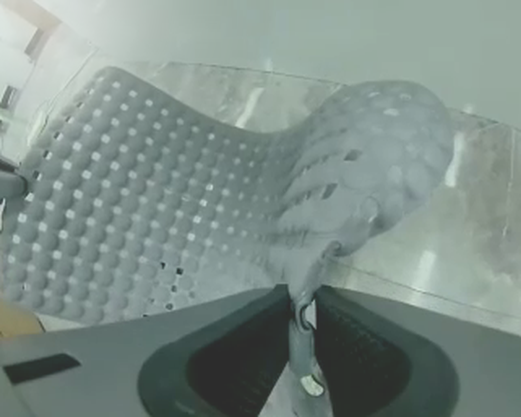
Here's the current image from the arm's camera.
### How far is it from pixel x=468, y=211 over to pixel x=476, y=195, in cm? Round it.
3 cm

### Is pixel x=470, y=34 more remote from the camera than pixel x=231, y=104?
No

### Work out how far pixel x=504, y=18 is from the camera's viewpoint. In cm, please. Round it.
13 cm

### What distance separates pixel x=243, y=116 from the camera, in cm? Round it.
53 cm

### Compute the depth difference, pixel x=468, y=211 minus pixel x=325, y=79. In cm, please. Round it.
-12 cm

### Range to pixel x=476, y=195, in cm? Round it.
31 cm

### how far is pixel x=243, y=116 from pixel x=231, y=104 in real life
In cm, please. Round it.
5 cm

